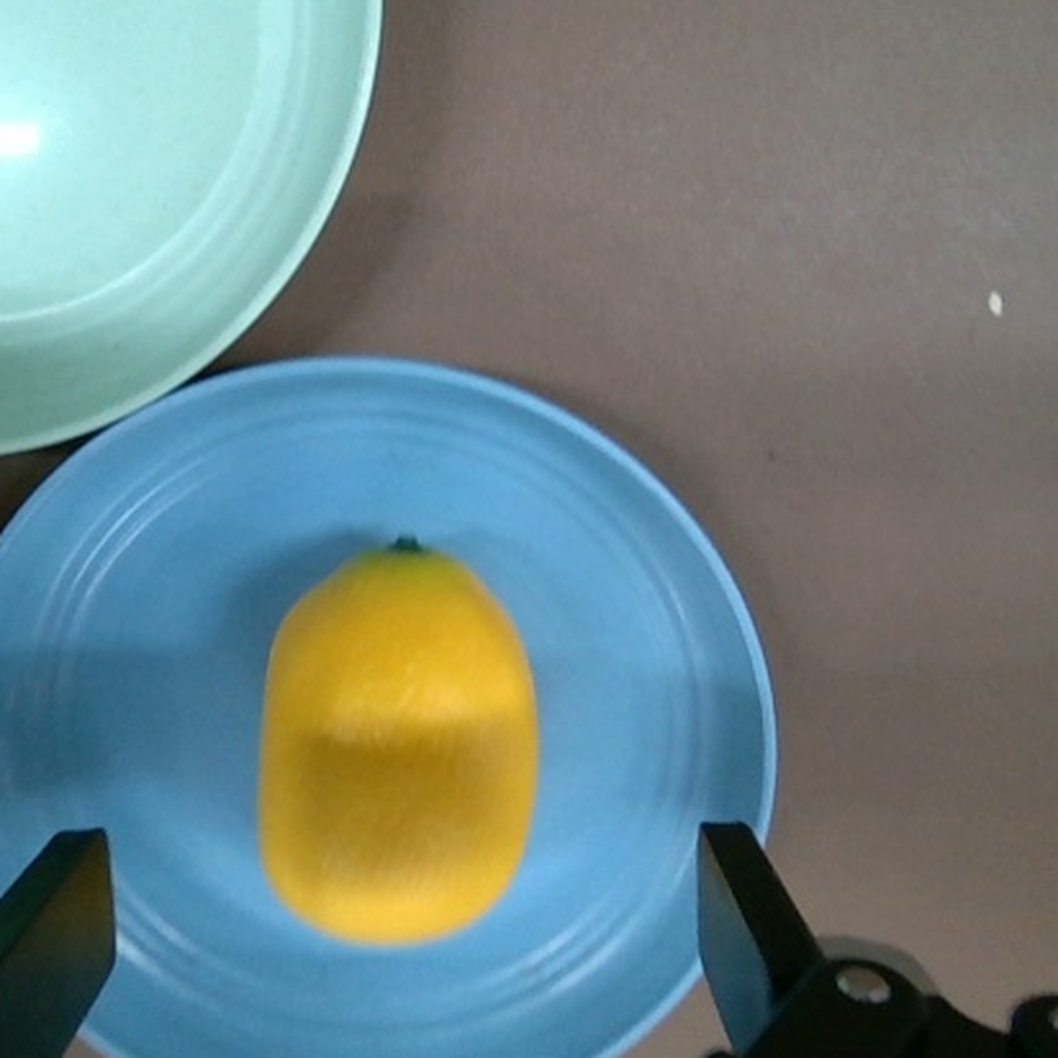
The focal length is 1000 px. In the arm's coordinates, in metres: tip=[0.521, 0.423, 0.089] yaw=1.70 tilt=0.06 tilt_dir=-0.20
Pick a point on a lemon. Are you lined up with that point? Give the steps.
Lemon: at (399, 745)
Where the gripper would land: (417, 761)
Error right in the image ≈ -0.004 m
Error up in the image ≈ 0.003 m
Image right, in the arm's axes = (cos(yaw), sin(yaw)) = (cos(1.70), sin(1.70)) = (-0.129, 0.992)
Image up, in the arm's axes = (-sin(yaw), cos(yaw)) = (-0.992, -0.129)
Move = error right × image right + error up × image up = -0.004 × (-0.129, 0.992) + 0.003 × (-0.992, -0.129) = (-0.002, -0.004) m
New position = tip + move = (0.521, 0.423) + (-0.002, -0.004) = (0.519, 0.419) m
Length of the move = √((-0.002)² + (-0.004)²) = 0.004 m
Lined up (within 0.02 m)? 0.004 < 0.02, so yes
